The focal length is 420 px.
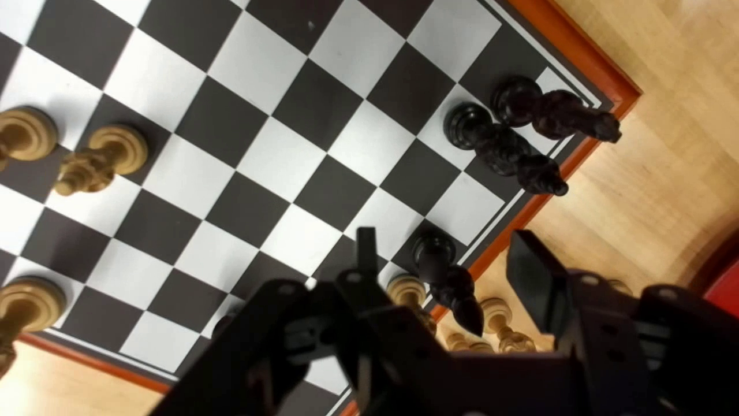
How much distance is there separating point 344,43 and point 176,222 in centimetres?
14.8

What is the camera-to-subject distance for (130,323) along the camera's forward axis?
28.4 cm

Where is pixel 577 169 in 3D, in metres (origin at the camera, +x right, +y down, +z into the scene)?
(0.150, -0.029, 0.306)

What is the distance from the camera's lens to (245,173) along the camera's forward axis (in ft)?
0.835

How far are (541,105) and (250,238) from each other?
188mm

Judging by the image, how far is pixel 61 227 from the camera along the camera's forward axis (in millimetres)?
253

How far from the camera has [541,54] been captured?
24.9 centimetres

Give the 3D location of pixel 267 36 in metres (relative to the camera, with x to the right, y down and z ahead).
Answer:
(-0.055, -0.092, 0.226)

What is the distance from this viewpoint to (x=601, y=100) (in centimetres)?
26.6

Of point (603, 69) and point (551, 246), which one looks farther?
point (551, 246)

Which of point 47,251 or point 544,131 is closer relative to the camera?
point 544,131

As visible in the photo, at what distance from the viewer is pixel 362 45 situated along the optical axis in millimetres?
234

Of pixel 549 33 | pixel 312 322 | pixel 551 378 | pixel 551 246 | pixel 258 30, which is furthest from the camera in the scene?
pixel 551 246

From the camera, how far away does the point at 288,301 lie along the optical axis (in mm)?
111

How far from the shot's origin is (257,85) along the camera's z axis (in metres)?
0.236

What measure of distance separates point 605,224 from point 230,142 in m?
0.281

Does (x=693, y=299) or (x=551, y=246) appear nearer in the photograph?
(x=693, y=299)

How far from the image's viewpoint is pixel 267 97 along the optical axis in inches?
9.40

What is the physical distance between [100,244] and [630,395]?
28.2 centimetres

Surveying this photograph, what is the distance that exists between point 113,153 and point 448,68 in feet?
0.620

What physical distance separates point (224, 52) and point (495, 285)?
9.87 inches

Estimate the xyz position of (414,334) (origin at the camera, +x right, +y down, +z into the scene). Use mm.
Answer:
(10, 27, 92)

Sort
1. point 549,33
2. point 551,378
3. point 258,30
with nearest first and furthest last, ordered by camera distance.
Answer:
point 551,378 < point 258,30 < point 549,33
